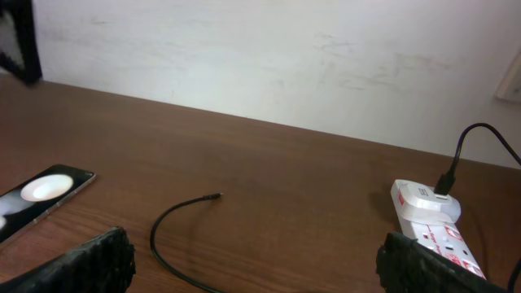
Operator: Is the white adapter seen at (x=427, y=210) to your left, gripper-wise? Return JSON.
Robot: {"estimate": false}
Operator: Need to know: does aligning with the phone seen at (x=28, y=203) require a leftward move of the jaws? Return JSON.
Robot: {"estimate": true}
Operator: Distance of the phone seen at (x=28, y=203) from the lens, in inches? Return JSON.
Robot: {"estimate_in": 12.7}
Operator: Measured only along the gripper's pointing direction, how far away from the fingertips is the white adapter seen at (x=427, y=210), in inches? Return JSON.
Robot: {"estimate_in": 7.6}
